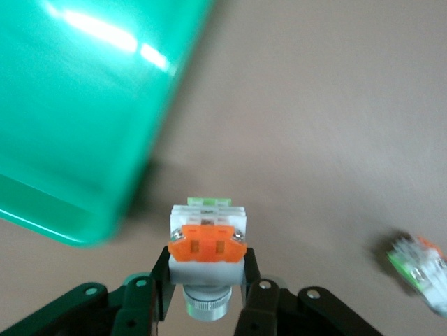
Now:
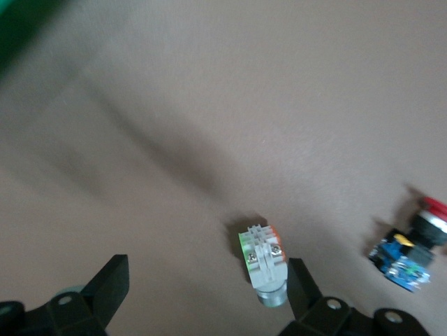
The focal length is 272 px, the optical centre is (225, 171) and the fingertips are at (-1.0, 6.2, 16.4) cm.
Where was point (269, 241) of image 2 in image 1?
[433, 257]
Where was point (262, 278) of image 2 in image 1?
[439, 295]
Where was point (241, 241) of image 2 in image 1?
[398, 263]
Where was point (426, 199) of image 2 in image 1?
out of view
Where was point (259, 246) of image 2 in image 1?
[424, 265]
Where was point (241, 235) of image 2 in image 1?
[393, 257]
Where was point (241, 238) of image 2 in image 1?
[395, 260]
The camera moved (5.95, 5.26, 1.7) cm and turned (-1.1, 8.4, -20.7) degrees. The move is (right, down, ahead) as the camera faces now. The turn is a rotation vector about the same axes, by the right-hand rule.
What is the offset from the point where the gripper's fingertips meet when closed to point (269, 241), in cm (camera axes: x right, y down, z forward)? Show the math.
Match in image 1: (433, 257)
Lens distortion: small
Corrected for the turn = (433, 257) rotated by (1.1, -8.4, 20.7) degrees = (338, 300)
Shift in x = 338 - 269 = 69 px
Pixels from centre = 338 - 225 = 113 px
Depth = (focal length × move right - pixels from centre × move ahead) / shift = (272 × 5.95 - 113 × 1.7) / 69 = (1618.4 - 192.1) / 69 = 1426.3 / 69 = 20.7 cm
Right of the camera = (x - centre x) × depth / focal length = (269 - 225) × 20.7 / 272 = 3.3 cm
Down from the camera = (y - centre y) × depth / focal length = (241 - 171) × 20.7 / 272 = 5.3 cm
Offset = (right, down, depth) - fingertips = (3.3, 5.3, 20.7) - (-1.0, 6.2, 16.4) = (4.3, -0.9, 4.3) cm
Between the fingers? no
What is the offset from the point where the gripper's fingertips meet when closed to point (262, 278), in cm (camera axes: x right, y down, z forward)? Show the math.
Match in image 1: (439, 295)
Lens distortion: small
Corrected for the turn = (439, 295) rotated by (1.1, -8.4, 20.7) degrees = (331, 333)
Shift in x = 331 - 262 = 69 px
Pixels from centre = 331 - 225 = 106 px
Depth = (focal length × move right - pixels from centre × move ahead) / shift = (272 × 5.95 - 106 × 1.7) / 69 = (1618.4 - 180.2) / 69 = 1438.2 / 69 = 20.8 cm
Right of the camera = (x - centre x) × depth / focal length = (262 - 225) × 20.8 / 272 = 2.8 cm
Down from the camera = (y - centre y) × depth / focal length = (278 - 171) × 20.8 / 272 = 8.2 cm
Offset = (right, down, depth) - fingertips = (2.8, 8.2, 20.8) - (-1.0, 6.2, 16.4) = (3.8, 2.0, 4.4) cm
Between the fingers? no
